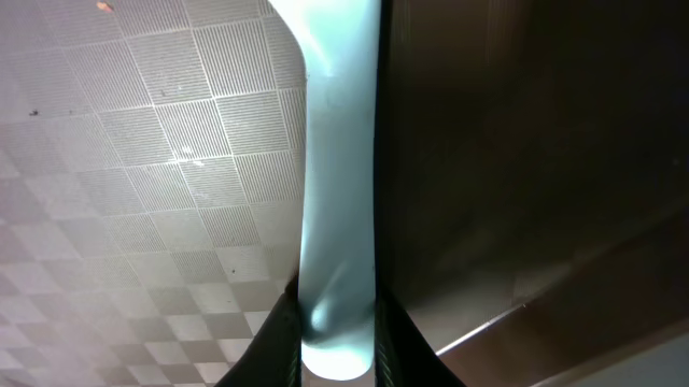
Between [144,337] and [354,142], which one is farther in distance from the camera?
[144,337]

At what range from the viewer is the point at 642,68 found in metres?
0.061

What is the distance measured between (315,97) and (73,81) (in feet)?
0.155

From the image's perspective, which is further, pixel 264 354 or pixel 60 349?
pixel 60 349

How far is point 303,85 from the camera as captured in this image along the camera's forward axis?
6.6 cm

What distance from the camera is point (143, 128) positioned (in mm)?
72

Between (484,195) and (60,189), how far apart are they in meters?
0.097

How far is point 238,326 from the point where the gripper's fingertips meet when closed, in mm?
33

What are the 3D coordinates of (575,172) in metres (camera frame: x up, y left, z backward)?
(0.004, -0.049, -0.073)

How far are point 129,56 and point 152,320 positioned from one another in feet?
0.260

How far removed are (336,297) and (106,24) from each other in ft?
0.245

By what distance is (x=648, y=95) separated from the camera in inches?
2.51

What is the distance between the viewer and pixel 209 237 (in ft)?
0.285

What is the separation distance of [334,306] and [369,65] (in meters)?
0.060

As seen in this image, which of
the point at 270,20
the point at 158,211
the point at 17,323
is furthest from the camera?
the point at 17,323

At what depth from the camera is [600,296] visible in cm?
8.7

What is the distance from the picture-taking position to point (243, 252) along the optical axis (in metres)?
0.089

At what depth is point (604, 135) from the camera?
68 mm

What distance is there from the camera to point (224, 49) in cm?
6.3

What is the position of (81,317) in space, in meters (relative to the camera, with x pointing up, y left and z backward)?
(-0.039, 0.080, -0.107)

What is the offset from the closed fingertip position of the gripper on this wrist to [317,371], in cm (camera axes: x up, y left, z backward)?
(-1.6, 0.7, -0.3)

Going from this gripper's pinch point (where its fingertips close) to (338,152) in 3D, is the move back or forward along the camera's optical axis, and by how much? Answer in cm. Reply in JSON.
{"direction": "back", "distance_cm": 2.4}

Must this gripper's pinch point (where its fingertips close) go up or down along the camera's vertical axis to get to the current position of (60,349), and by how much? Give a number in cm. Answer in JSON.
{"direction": "down", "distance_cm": 1.9}

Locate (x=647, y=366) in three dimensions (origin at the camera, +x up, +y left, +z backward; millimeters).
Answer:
(-49, -86, -98)

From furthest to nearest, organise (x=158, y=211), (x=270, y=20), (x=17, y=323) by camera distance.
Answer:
(x=17, y=323) → (x=158, y=211) → (x=270, y=20)

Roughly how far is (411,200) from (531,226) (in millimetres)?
29
